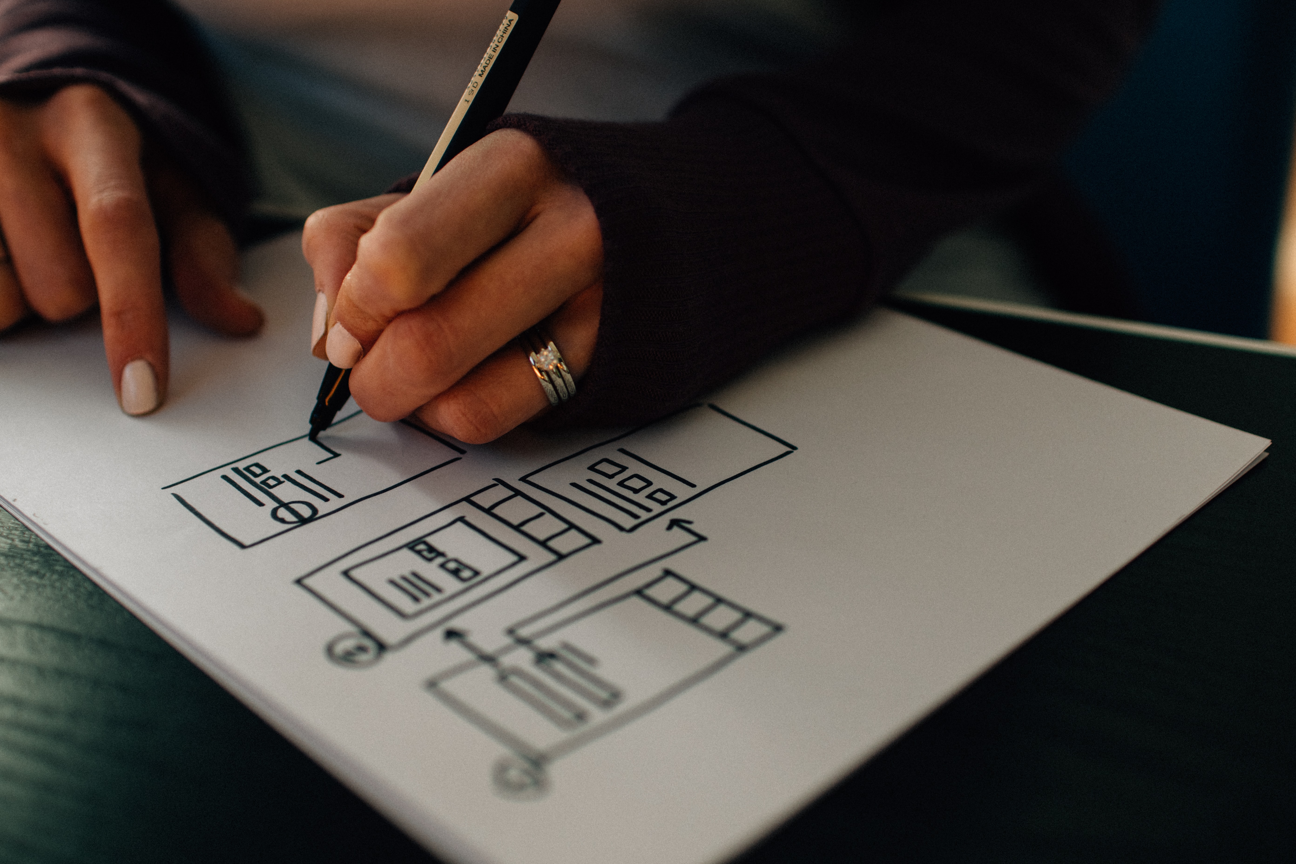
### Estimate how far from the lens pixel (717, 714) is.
20.5cm

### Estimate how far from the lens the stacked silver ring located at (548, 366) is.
28.0cm

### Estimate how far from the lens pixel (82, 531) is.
25.2cm

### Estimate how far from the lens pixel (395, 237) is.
25.5cm

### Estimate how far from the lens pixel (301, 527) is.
25.3cm

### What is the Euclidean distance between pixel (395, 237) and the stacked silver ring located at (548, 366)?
5.0cm

